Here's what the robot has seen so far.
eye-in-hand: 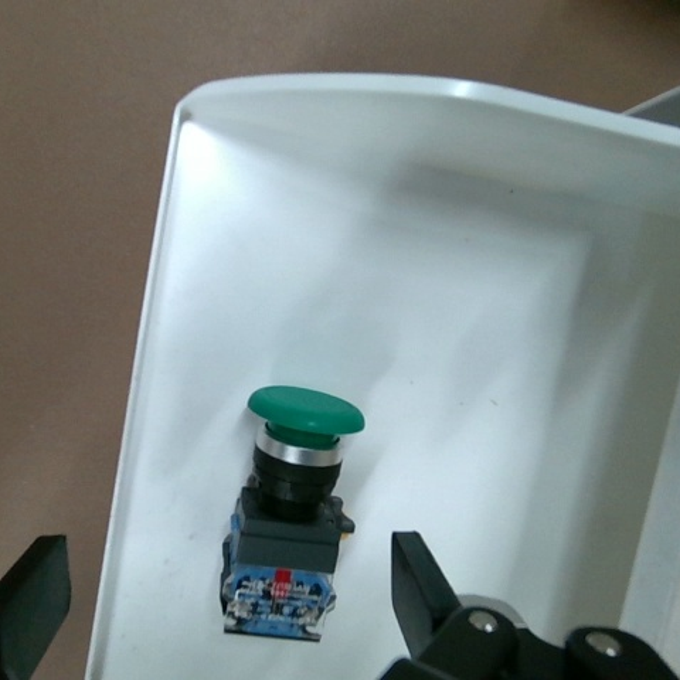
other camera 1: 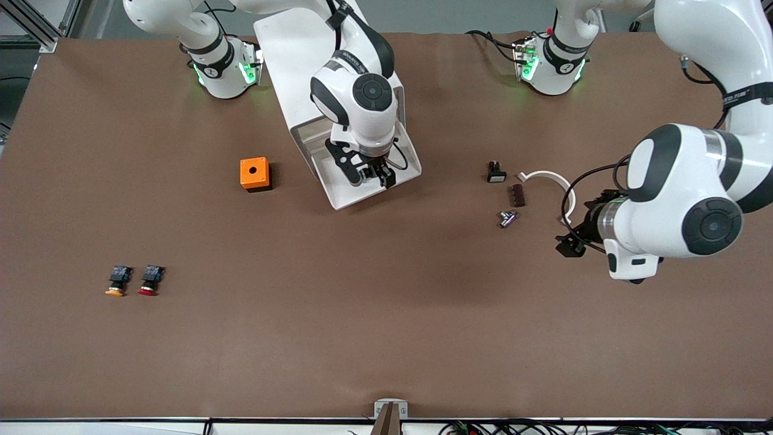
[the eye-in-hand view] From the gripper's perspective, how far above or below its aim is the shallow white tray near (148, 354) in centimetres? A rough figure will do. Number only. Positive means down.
-5
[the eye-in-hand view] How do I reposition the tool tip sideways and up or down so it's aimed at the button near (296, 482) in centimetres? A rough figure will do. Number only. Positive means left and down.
-2, -1
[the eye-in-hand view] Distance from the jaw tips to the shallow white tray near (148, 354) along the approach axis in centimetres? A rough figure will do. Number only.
3
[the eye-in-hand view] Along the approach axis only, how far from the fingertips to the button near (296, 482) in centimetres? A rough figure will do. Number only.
1
